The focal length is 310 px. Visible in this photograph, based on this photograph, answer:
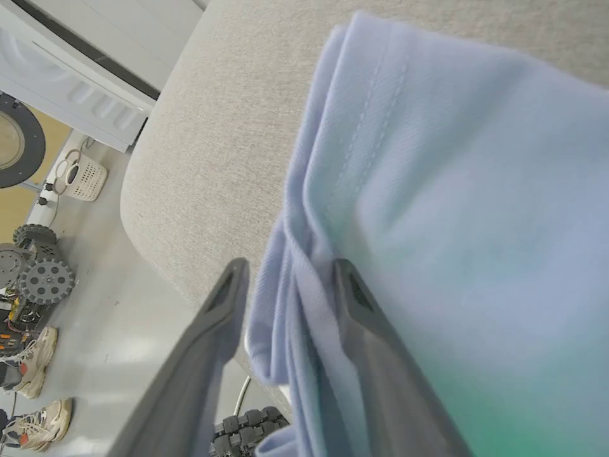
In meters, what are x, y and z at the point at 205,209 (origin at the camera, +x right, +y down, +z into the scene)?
(-0.086, -0.016, 0.267)

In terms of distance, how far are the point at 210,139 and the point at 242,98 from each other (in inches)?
1.82

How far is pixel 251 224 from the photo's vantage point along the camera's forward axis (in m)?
0.223

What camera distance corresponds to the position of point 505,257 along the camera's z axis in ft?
0.335

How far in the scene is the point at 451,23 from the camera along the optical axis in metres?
0.168

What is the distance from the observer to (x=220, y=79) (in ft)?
1.007

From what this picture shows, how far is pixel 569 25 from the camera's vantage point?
0.132 metres

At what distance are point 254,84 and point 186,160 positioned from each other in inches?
3.95

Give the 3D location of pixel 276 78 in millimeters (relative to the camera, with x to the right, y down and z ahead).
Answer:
(-23, -120, 247)

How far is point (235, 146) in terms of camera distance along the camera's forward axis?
0.254 meters

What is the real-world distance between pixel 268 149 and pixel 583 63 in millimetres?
173

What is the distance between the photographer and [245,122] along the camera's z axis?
0.830 ft

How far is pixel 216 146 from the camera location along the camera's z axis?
0.272 m

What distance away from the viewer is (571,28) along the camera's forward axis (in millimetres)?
131

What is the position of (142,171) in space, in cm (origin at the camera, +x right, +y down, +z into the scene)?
(-20.2, -7.1, 37.8)

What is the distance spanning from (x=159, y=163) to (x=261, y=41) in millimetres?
171

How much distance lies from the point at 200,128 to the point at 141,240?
154 mm

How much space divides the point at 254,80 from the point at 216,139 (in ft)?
0.198
